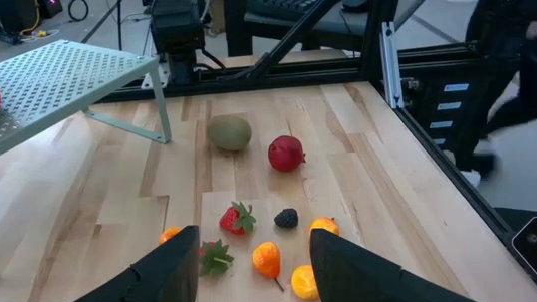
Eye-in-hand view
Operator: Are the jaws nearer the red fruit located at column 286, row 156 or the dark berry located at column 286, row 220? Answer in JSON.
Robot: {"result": "dark berry"}
